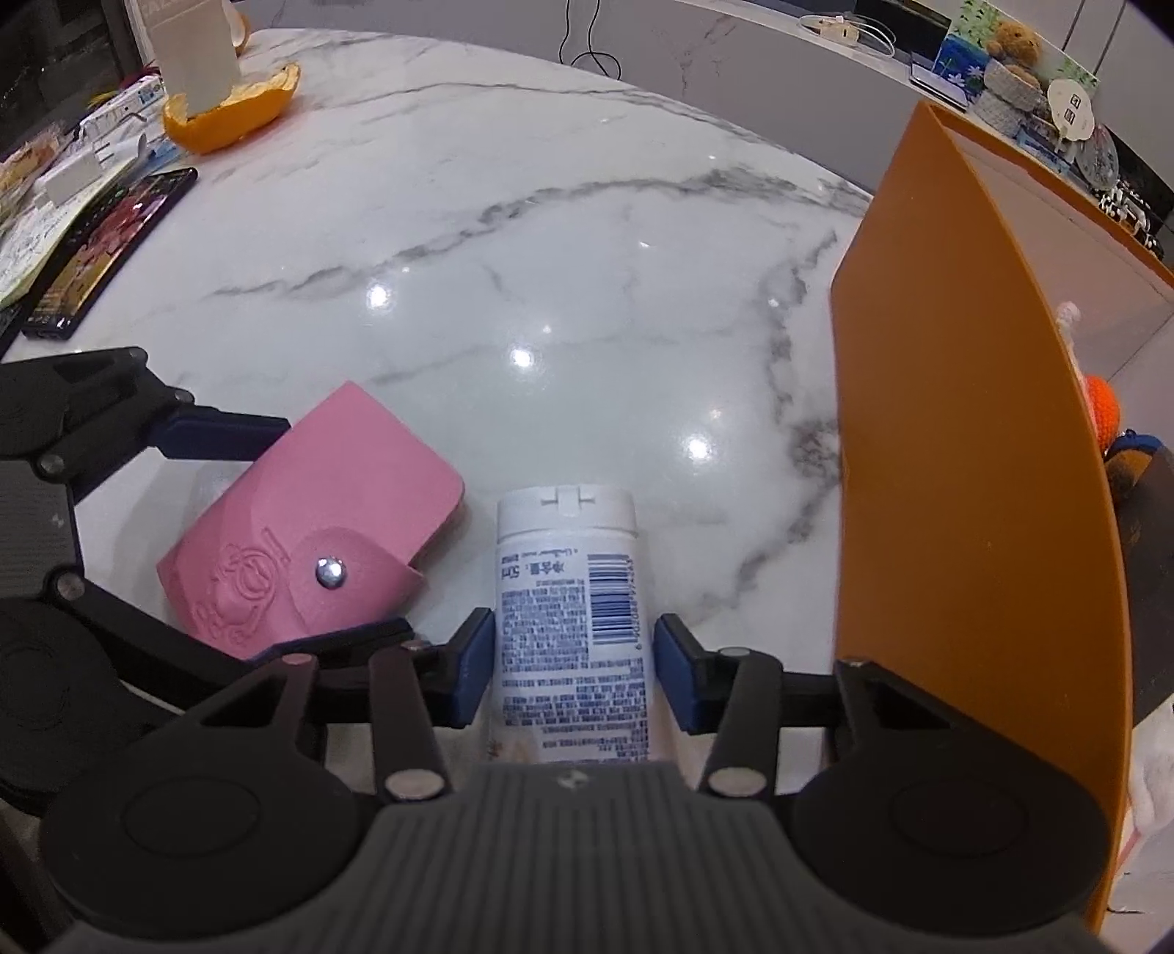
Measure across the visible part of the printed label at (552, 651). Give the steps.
Physical span ≈ 3.4 cm
Opposite edges: (498, 651), (646, 652)
Span in the image = sqrt((646 - 498)^2 + (652 - 651)^2) = 148 px
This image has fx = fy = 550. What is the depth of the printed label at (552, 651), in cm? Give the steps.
Depth = focal length * physical span / span in the image = 550 * 3.4 / 148 = 12.6 cm
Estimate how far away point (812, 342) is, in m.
0.220
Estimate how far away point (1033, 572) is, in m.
0.081
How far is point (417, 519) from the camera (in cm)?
15.2
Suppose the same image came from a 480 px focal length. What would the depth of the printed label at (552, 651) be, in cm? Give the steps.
Depth = focal length * physical span / span in the image = 480 * 3.4 / 148 = 11.0 cm
